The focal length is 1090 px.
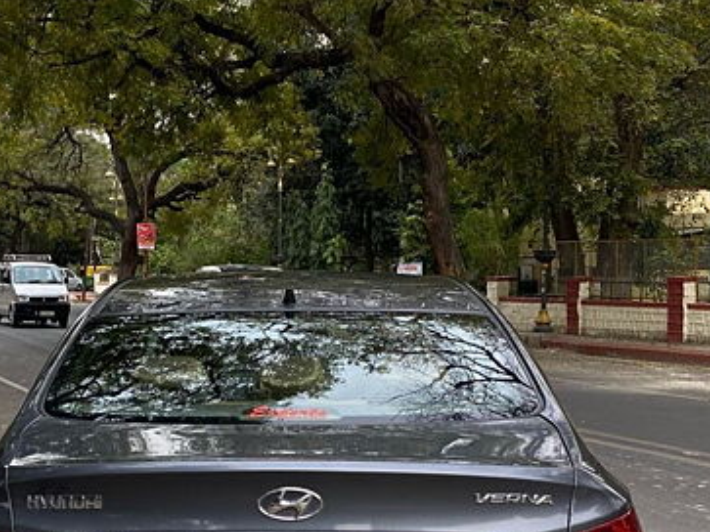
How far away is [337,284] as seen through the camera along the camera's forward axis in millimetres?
3907

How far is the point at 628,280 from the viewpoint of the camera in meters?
25.3

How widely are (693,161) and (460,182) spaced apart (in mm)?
6901

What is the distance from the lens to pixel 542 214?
30.5 metres

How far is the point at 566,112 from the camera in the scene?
18.9m

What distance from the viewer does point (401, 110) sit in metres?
20.5

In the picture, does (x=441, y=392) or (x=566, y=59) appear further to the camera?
(x=566, y=59)

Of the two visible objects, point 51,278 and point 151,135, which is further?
point 51,278

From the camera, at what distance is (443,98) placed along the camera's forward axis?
22.4 m

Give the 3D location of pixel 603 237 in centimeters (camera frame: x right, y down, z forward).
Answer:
(630, -70, 2866)

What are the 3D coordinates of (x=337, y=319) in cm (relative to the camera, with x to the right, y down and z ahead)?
(-6, 17, 347)

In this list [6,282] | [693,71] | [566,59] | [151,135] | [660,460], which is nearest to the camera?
[660,460]

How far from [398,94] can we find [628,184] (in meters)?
8.67

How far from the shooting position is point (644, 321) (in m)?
24.6

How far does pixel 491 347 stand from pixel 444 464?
99 cm

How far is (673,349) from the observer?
71.9 ft

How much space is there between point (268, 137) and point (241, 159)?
10969mm

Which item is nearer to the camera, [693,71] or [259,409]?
[259,409]

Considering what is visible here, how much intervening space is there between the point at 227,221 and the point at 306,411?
51.2 m

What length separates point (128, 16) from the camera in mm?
18528

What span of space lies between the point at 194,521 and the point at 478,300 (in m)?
1.72

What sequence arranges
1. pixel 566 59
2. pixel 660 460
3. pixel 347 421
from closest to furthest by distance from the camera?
pixel 347 421 → pixel 660 460 → pixel 566 59

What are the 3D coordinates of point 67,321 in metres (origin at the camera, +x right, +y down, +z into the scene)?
(-9.08, 1.74, 33.96)
